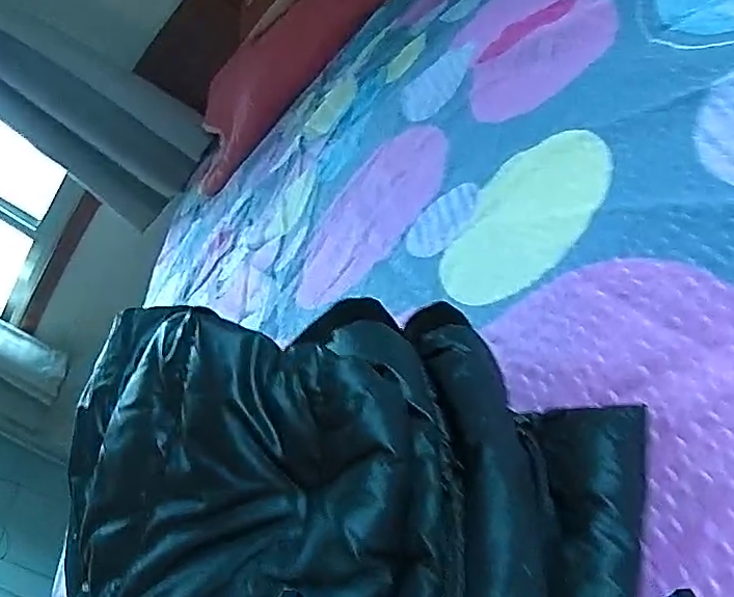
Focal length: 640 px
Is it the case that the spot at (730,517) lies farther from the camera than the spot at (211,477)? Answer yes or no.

No.

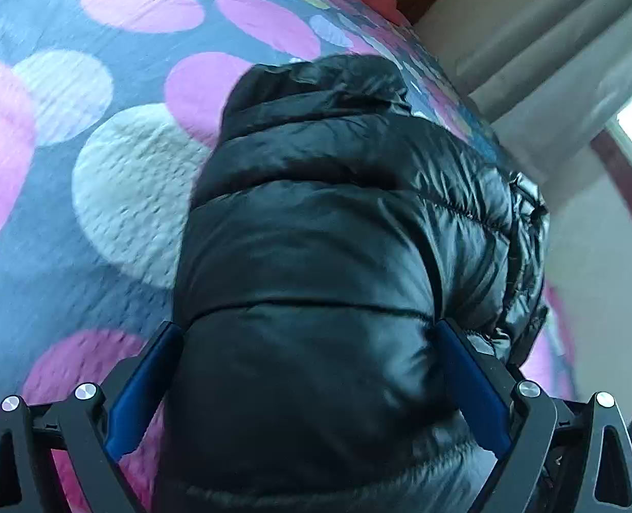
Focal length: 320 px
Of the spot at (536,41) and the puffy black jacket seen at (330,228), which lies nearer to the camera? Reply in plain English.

The puffy black jacket seen at (330,228) is closer.

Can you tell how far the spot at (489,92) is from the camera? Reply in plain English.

The depth is 0.658 m.

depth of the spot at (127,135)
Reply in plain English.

Approximately 0.138 m.

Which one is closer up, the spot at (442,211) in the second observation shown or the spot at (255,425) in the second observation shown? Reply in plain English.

Pretty sure it's the spot at (255,425) in the second observation shown.

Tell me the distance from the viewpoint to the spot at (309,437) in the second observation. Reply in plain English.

Depth: 0.073 m.

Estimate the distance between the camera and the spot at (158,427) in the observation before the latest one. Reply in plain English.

0.163 m or so.

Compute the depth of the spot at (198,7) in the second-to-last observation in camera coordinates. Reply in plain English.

I'd say 1.514 m.

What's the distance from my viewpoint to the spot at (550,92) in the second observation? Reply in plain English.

Close to 0.481 m.

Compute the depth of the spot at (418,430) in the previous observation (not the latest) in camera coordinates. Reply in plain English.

Roughly 0.151 m from the viewpoint.

